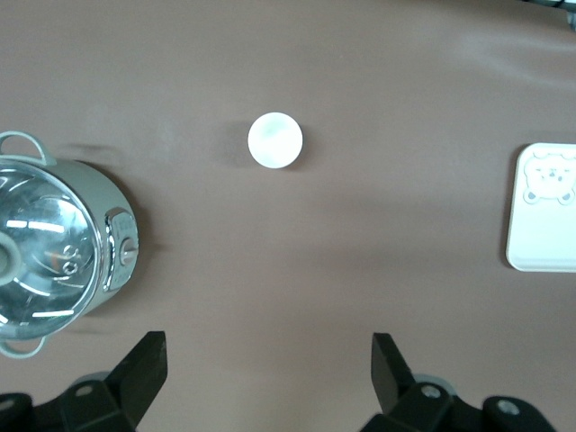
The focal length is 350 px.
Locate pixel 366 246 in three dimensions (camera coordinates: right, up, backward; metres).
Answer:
(0.131, -0.045, -0.604)

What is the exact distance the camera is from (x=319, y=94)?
1.863ft

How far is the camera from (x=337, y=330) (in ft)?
2.041

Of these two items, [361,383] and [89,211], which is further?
[361,383]

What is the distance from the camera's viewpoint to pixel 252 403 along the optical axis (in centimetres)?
63.5

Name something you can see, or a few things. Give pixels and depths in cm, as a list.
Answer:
- tray [544,207]: 60.2 cm

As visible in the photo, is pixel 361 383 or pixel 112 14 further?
pixel 361 383

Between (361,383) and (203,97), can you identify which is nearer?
(203,97)

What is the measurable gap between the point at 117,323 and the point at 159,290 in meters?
0.097

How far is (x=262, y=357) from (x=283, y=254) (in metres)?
0.194

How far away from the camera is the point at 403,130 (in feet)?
1.905

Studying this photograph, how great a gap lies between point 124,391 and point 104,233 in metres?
0.401

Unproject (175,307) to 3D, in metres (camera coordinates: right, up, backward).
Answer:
(-0.200, -0.152, -0.606)

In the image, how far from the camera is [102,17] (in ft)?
1.770

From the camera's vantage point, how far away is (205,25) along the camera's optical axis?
0.547 metres

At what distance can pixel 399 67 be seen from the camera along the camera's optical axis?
0.567 meters

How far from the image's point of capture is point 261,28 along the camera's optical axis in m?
0.551

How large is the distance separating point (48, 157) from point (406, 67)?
0.548 meters
